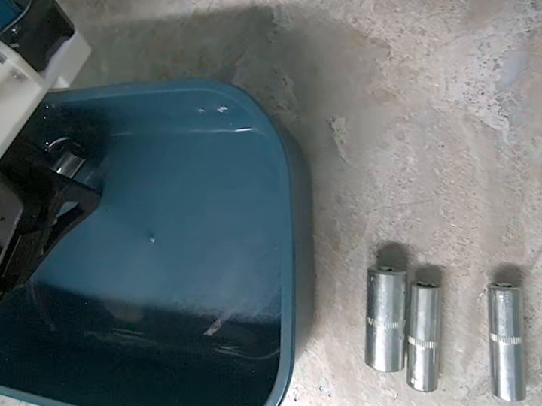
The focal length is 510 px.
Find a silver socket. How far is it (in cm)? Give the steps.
Location: (382, 282)
Opposite edges: (383, 371), (387, 268)
Size in the image = √((387 − 383)² + (371 − 268)²) = 103 px
True size ≈ 4.8 cm
Distance from the camera = focal length × true size ÷ size in the image = 510 × 4.8 ÷ 103 = 23.8 cm
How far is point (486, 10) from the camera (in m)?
0.244
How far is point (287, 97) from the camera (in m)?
0.287
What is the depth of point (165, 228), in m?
0.318
